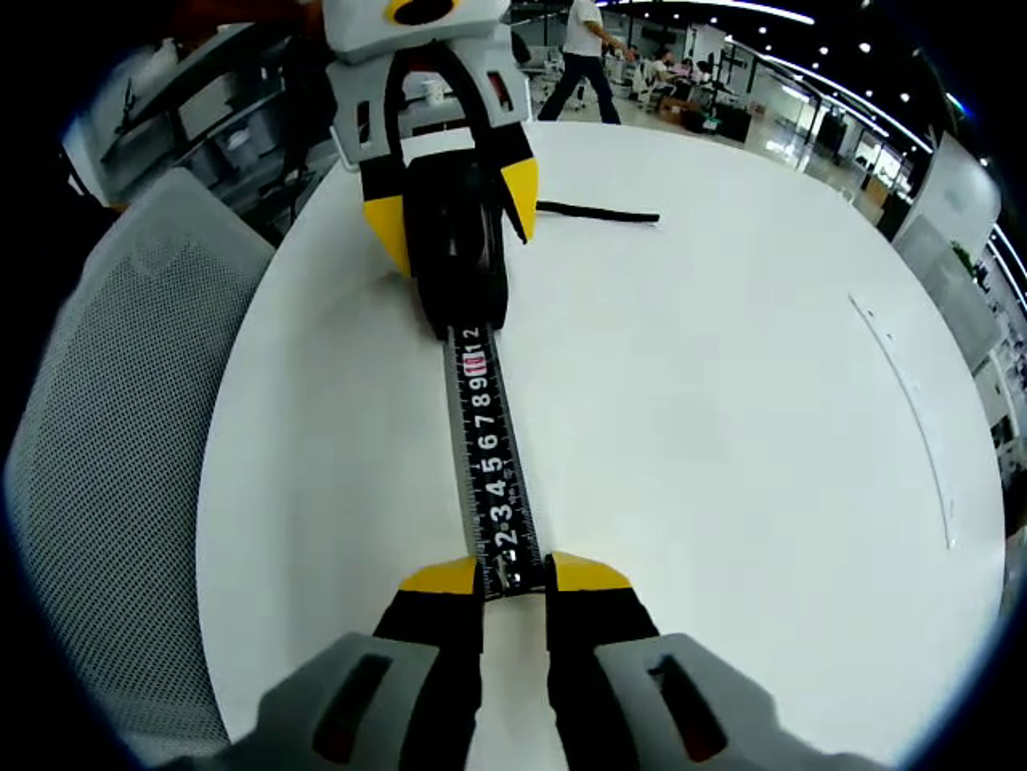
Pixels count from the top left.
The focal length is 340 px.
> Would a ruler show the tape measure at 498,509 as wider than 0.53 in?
Yes
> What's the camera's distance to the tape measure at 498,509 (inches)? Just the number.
5.0
